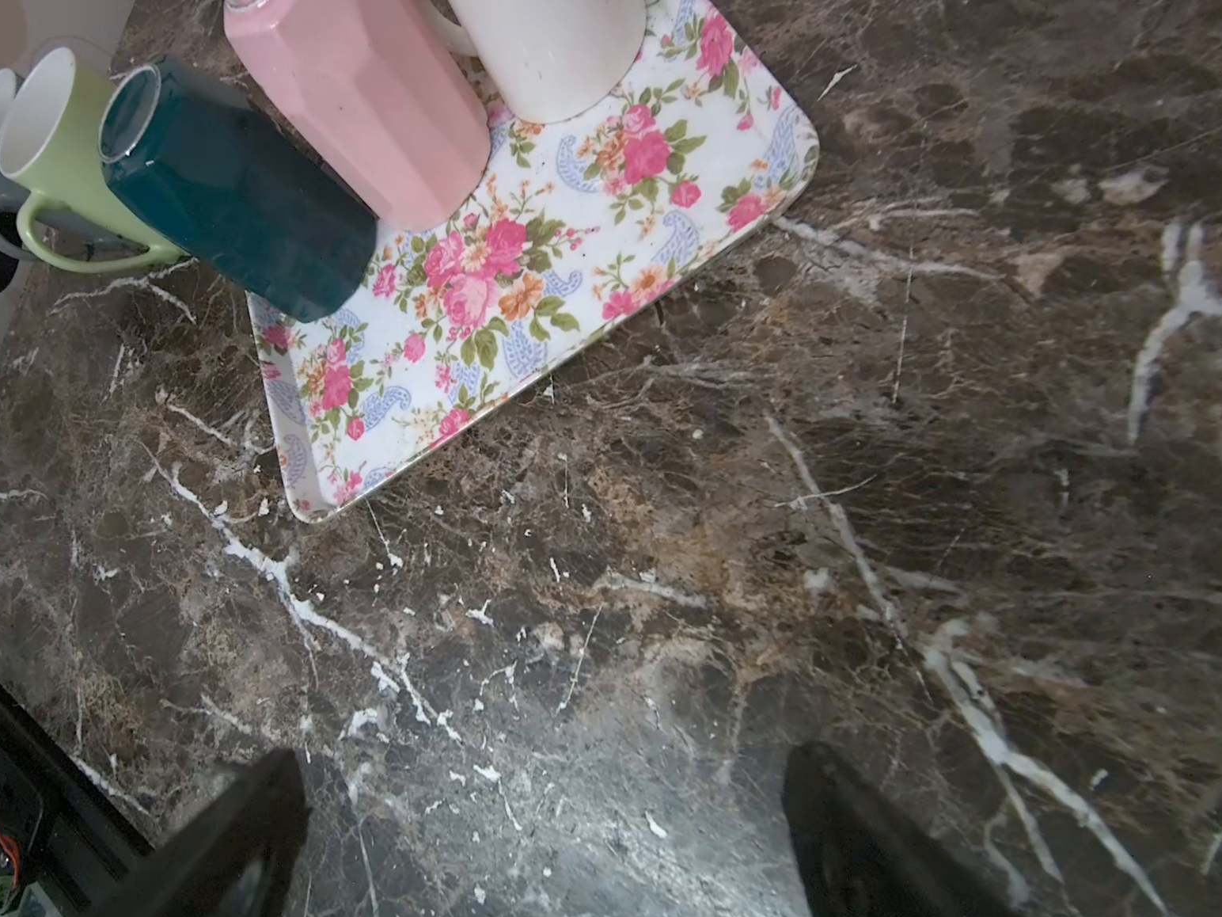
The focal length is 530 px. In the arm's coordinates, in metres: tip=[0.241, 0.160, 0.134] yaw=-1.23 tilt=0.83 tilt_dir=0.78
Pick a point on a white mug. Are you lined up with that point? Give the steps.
White mug: at (556, 51)
Spot straight below the gripper: (680, 692)
Error right in the picture ~ -0.030 m
Error up in the picture ~ 0.263 m
Picture right, in the arm's axes = (cos(yaw), sin(yaw)) = (cos(-1.23), sin(-1.23)) = (0.334, -0.942)
Picture up, in the arm's axes = (-sin(yaw), cos(yaw)) = (0.942, 0.334)
Move = error right * picture right + error up * picture up = -0.030 * (0.334, -0.942) + 0.263 * (0.942, 0.334) = (0.238, 0.116) m
Target = tip + move = (0.241, 0.160) + (0.238, 0.116) = (0.479, 0.276) m
Distance to move = sqrt(0.238**2 + 0.116**2) = 0.265 m
Lined up (within 0.02 m)? 0.265 >= 0.02, so no
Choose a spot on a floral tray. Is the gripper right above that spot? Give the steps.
Floral tray: at (614, 195)
Spot straight below the gripper: (680, 692)
Error right in the picture ~ -0.015 m
Error up in the picture ~ 0.210 m
Picture right, in the arm's axes = (cos(yaw), sin(yaw)) = (cos(-1.23), sin(-1.23)) = (0.334, -0.942)
Picture up, in the arm's axes = (-sin(yaw), cos(yaw)) = (0.942, 0.334)
Move = error right * picture right + error up * picture up = -0.015 * (0.334, -0.942) + 0.210 * (0.942, 0.334) = (0.193, 0.084) m
Target = tip + move = (0.241, 0.160) + (0.193, 0.084) = (0.434, 0.244) m
Distance to move = sqrt(0.193**2 + 0.084**2) = 0.210 m
Lined up (within 0.02 m)? 0.210 >= 0.02, so no
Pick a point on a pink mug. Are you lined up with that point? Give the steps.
Pink mug: at (351, 64)
Spot straight below the gripper: (680, 692)
Error right in the picture ~ -0.102 m
Error up in the picture ~ 0.238 m
Picture right, in the arm's axes = (cos(yaw), sin(yaw)) = (cos(-1.23), sin(-1.23)) = (0.334, -0.942)
Picture up, in the arm's axes = (-sin(yaw), cos(yaw)) = (0.942, 0.334)
Move = error right * picture right + error up * picture up = -0.102 * (0.334, -0.942) + 0.238 * (0.942, 0.334) = (0.190, 0.176) m
Target = tip + move = (0.241, 0.160) + (0.190, 0.176) = (0.431, 0.336) m
Distance to move = sqrt(0.190**2 + 0.176**2) = 0.259 m
Lined up (within 0.02 m)? 0.259 >= 0.02, so no
